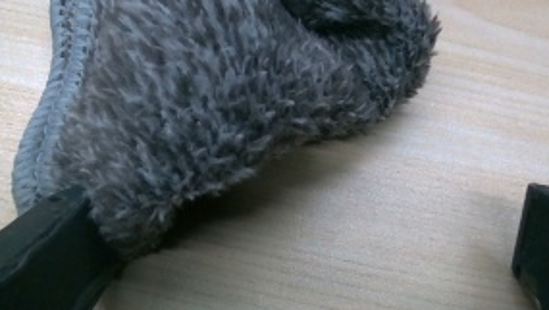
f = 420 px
<question>Check whether the distance from the camera to the cloth located at 235,62 is below 0.1 meters. Write 1 for yes and 0 for no.</question>
<answer>1</answer>
<question>Check whether the distance from the camera to point 455,241 is below 0.2 meters. Write 1 for yes and 0 for no.</question>
<answer>1</answer>
<question>Check whether the distance from the camera to point 503,255 is below 0.2 meters. Write 1 for yes and 0 for no.</question>
<answer>1</answer>
<question>Check whether the distance from the camera to point 432,37 is below 0.04 meters. Write 1 for yes and 0 for no.</question>
<answer>0</answer>
<question>Check whether the distance from the camera to point 343,237 is below 0.04 meters. Write 1 for yes and 0 for no.</question>
<answer>0</answer>
<question>Check whether the distance from the camera to point 70,64 is below 0.22 meters. Write 1 for yes and 0 for no.</question>
<answer>1</answer>
<question>depth of point 338,83</question>
<answer>0.079 meters</answer>
